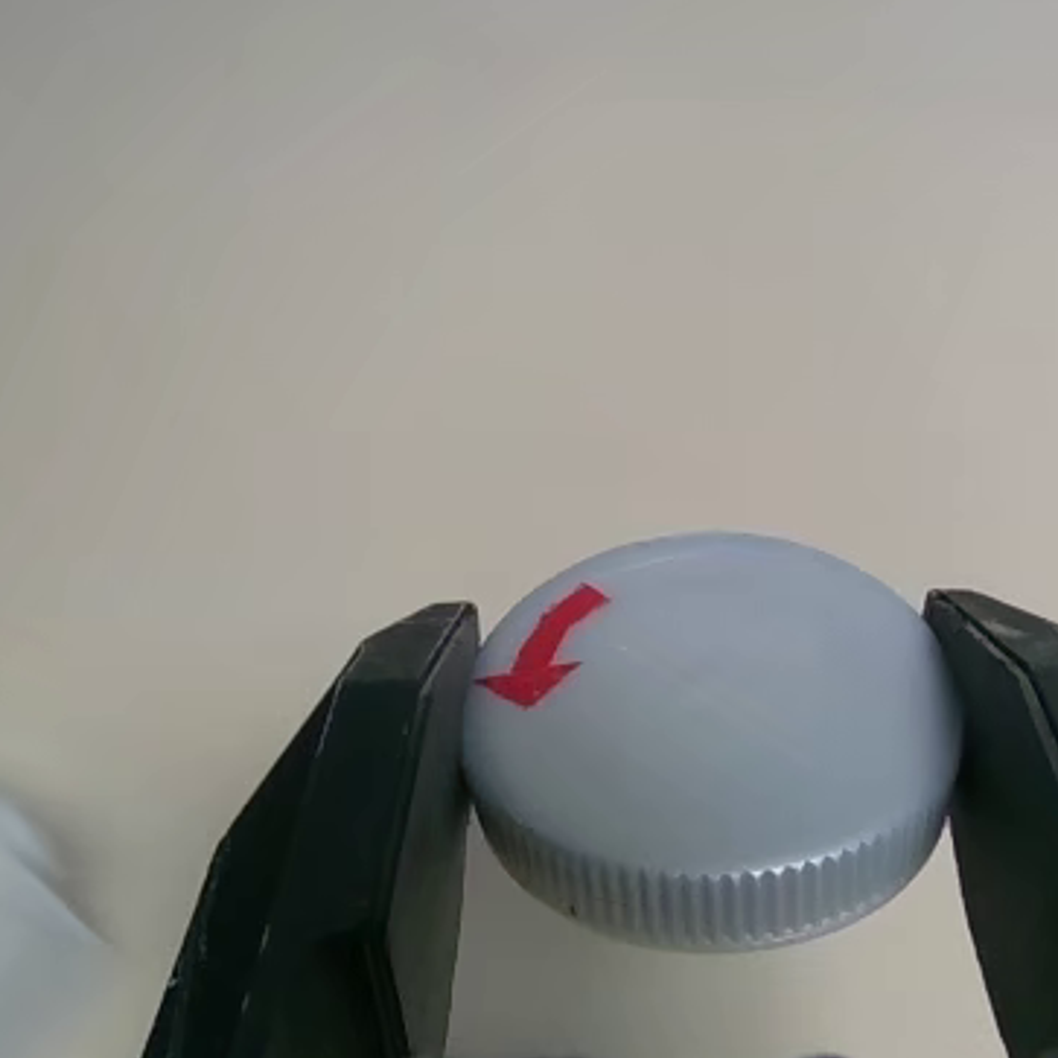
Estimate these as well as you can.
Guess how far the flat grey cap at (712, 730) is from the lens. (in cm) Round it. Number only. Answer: 11
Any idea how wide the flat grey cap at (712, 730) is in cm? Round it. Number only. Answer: 5
